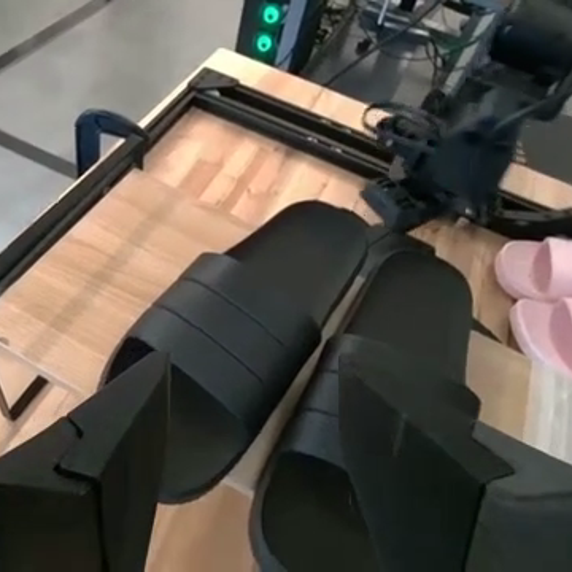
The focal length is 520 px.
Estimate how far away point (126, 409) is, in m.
0.077
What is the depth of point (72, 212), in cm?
41.5
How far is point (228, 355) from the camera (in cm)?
28.5
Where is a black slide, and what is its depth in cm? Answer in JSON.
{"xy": [234, 323], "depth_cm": 29.6}
